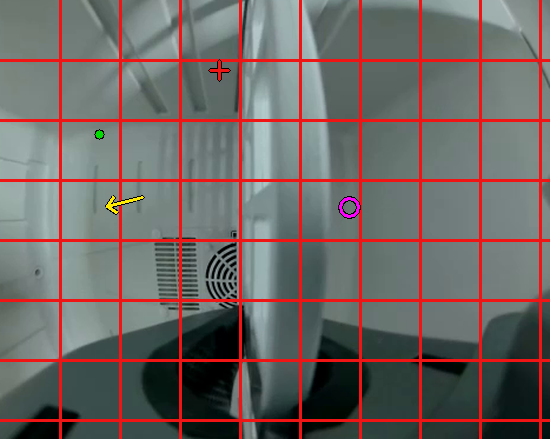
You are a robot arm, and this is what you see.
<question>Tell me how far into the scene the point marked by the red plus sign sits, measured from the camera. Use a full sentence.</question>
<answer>Measured from the camera, the point marked by the red plus sign is 0.104 meters away.</answer>
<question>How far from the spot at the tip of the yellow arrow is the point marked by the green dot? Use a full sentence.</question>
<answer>The distance separating the point marked by the green dot and the spot at the tip of the yellow arrow is roughly 0.090 meters.</answer>
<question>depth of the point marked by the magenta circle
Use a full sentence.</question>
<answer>The point marked by the magenta circle appears at a camera distance of 0.213 meters.</answer>
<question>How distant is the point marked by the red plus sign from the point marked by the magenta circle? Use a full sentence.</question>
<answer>Measured in 3D, the distance from the point marked by the magenta circle to the point marked by the red plus sign is 0.194 meters.</answer>
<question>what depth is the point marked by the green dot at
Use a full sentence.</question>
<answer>Judging by eye, the point marked by the green dot is 0.137 meters from the camera.</answer>
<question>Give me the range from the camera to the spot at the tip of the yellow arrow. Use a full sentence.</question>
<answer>The depth of the spot at the tip of the yellow arrow is 0.148 meters.</answer>
